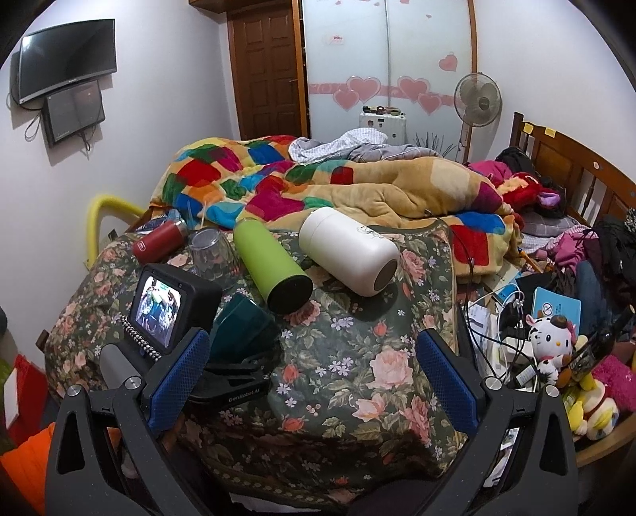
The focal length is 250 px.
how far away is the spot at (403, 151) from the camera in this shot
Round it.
roughly 75 cm
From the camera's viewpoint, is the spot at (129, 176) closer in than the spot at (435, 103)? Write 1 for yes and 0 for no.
1
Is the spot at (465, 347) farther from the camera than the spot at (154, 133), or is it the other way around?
the spot at (154, 133)
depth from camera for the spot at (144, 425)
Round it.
roughly 5 cm
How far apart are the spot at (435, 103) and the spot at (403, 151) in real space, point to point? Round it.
roughly 149 cm
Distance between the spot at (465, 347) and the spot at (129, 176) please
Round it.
roughly 188 cm
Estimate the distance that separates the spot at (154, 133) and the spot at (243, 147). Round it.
roughly 105 cm
